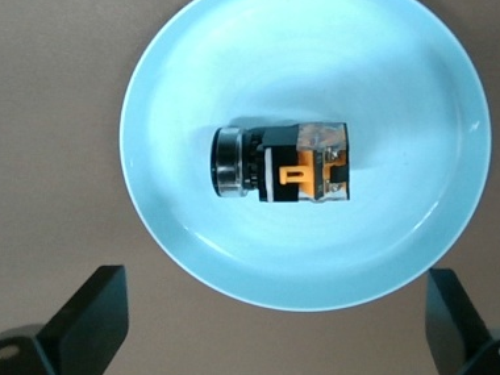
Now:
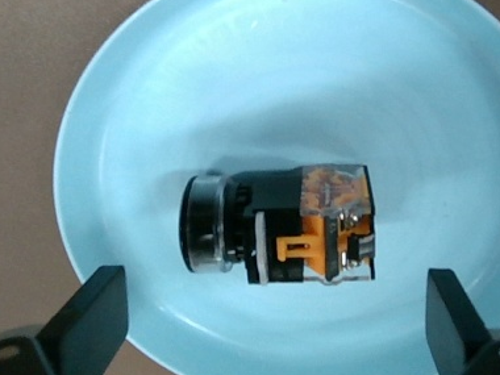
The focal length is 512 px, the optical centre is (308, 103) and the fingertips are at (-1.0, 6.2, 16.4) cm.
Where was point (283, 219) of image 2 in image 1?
[284, 153]
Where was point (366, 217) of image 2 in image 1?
[343, 153]
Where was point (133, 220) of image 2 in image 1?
[175, 162]
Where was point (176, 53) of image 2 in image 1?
[209, 39]
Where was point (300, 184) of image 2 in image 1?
[297, 132]
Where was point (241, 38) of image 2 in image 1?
[256, 29]
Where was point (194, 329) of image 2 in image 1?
[218, 252]
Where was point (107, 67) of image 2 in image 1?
[160, 49]
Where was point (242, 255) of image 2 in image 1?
[255, 183]
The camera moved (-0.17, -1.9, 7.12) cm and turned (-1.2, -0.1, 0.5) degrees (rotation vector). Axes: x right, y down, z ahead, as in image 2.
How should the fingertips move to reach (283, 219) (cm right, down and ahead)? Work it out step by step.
Match in image 1: (284, 153)
Lens distortion: small
Corrected for the turn = (284, 153) rotated by (1.2, 0.1, -0.5) degrees = (285, 142)
Shift in y = 142 - 219 = -77 px
Pixels from centre = 142 - 103 = 39 px
Depth = (focal length * move down - pixels from centre * move ahead) / shift = (512 * (-1.9) - 39 * 7.12) / (-77) = (-972.8 - 277.68) / (-77) = -1250.48 / (-77) = 16.2 cm
Right of the camera = (x - centre x) * depth / focal length = (283 - 308) * 16.2 / 512 = -0.8 cm
Down from the camera = (y - centre y) * depth / focal length = (219 - 103) * 16.2 / 512 = 3.7 cm
From the fingertips = (right, down, depth) - fingertips = (-0.8, 3.7, 16.2) - (-1.0, 6.2, 16.4) = (0.2, -2.5, -0.2) cm
Between the fingers? no
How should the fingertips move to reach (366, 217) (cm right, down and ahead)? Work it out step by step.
Match in image 1: (343, 153)
Lens distortion: small
Corrected for the turn = (343, 153) rotated by (1.2, 0.1, -0.5) degrees = (344, 142)
Shift in y = 142 - 217 = -75 px
Pixels from centre = 142 - 103 = 39 px
Depth = (focal length * move down - pixels from centre * move ahead) / shift = (512 * (-1.9) - 39 * 7.12) / (-75) = (-972.8 - 277.68) / (-75) = -1250.48 / (-75) = 16.7 cm
Right of the camera = (x - centre x) * depth / focal length = (366 - 308) * 16.7 / 512 = 1.9 cm
Down from the camera = (y - centre y) * depth / focal length = (217 - 103) * 16.7 / 512 = 3.7 cm
From the fingertips = (right, down, depth) - fingertips = (1.9, 3.7, 16.7) - (-1.0, 6.2, 16.4) = (2.9, -2.5, 0.3) cm
Between the fingers? no
